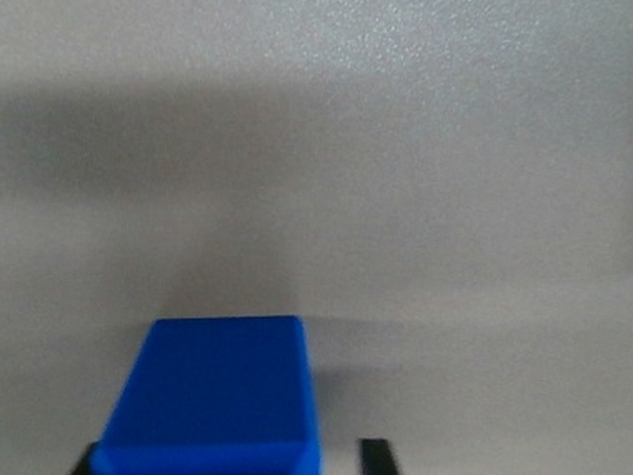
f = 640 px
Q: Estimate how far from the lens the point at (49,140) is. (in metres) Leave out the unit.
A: 0.171
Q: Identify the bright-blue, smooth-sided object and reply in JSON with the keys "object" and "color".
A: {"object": "block", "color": "blue"}
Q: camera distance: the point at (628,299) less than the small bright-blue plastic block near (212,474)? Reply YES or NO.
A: NO
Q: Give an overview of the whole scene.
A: The view is mostly a plain, finely speckled grey surface with soft shadows across it. A blue block sits at the bottom, left of centre, with small dark tips, likely the gripper's, on either side of it. Nothing else stands out in view.
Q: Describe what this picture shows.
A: A bright-blue block is seen close up against a plain grey surface, with dark tips near the bottom edge.
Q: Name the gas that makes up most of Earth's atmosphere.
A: Nitrogen makes up most of Earth's atmosphere.
